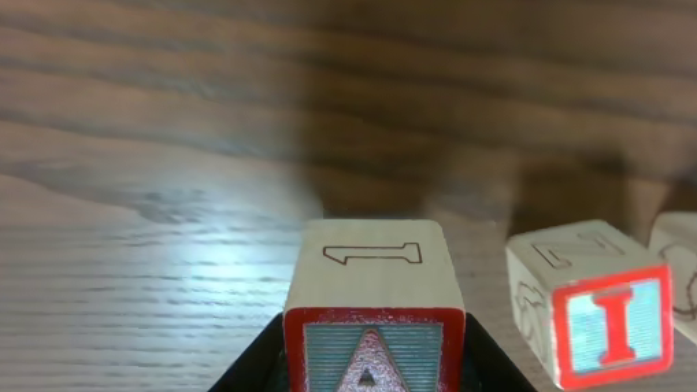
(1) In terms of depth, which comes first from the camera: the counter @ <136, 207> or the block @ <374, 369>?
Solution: The block is in front.
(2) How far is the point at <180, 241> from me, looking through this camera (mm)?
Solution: Somewhere near 129 millimetres.
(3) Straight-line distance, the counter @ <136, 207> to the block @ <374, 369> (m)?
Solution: Straight line: 0.086 metres.
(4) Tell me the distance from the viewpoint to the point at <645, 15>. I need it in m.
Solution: The depth is 0.112 metres.
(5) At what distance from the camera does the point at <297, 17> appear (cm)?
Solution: The point at <297, 17> sits about 11.2 centimetres away.
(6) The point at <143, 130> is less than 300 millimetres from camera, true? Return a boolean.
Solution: True
